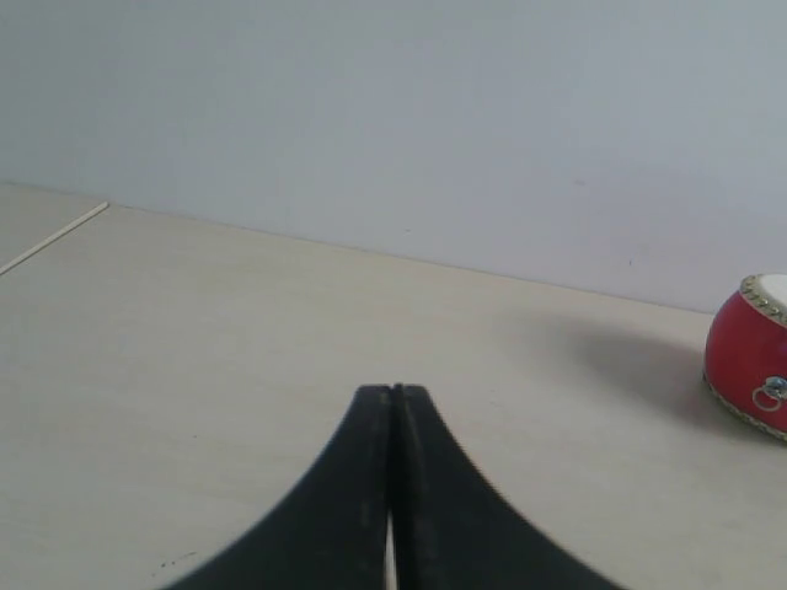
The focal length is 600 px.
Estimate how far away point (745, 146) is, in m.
0.599
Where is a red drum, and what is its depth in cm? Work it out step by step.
Position in the image: (747, 338)
Endpoints: (745, 279), (745, 420)
Size in pixels = 420 - 279 = 141 px
Real size ~ 11.7 cm
Distance from the camera = focal length * real size / size in pixels = 600 * 11.7 / 141 = 49.8 cm
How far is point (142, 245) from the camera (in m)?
0.630
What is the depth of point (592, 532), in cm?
37.6
